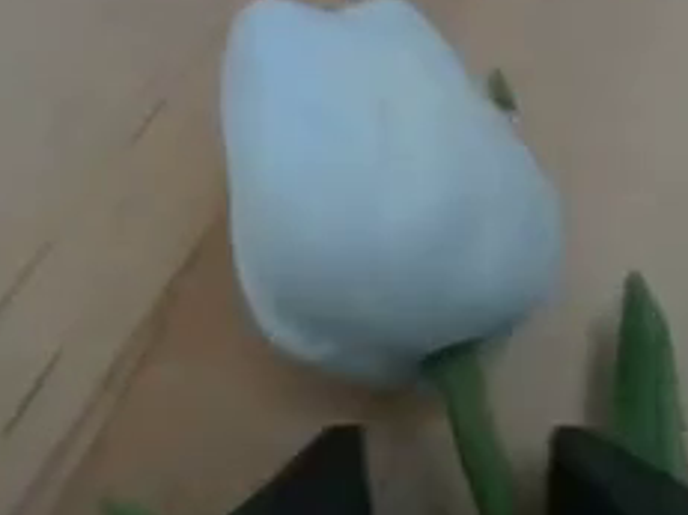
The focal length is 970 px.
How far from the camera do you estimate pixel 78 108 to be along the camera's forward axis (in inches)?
4.90

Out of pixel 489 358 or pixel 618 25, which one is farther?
pixel 618 25

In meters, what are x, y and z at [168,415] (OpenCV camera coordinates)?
(-0.019, 0.017, 0.105)

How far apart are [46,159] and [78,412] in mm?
33

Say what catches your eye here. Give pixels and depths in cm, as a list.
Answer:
- green stem (489, 480): 10.2 cm
- white tulip (385, 186): 9.3 cm

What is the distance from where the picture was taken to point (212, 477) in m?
0.103

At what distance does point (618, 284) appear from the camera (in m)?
0.118

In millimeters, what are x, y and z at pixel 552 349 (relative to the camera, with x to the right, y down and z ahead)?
(24, 11, 110)

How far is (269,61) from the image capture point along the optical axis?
9.8 cm

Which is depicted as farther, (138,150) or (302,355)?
(138,150)

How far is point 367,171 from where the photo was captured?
9.3cm

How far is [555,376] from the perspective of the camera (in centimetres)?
10.9

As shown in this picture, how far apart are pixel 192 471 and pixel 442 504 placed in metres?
0.027

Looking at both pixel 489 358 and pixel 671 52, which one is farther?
pixel 671 52

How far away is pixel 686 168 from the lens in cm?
12.5

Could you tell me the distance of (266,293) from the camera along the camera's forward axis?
3.74 inches

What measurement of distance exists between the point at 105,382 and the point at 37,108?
0.126ft

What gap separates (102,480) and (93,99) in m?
0.050
